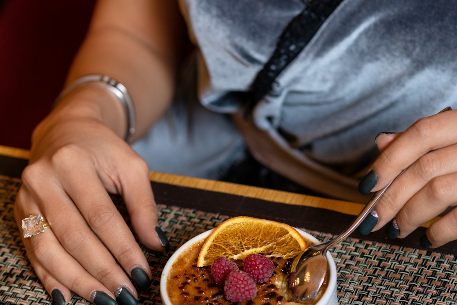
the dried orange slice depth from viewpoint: 0.668 metres
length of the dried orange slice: 0.060 metres
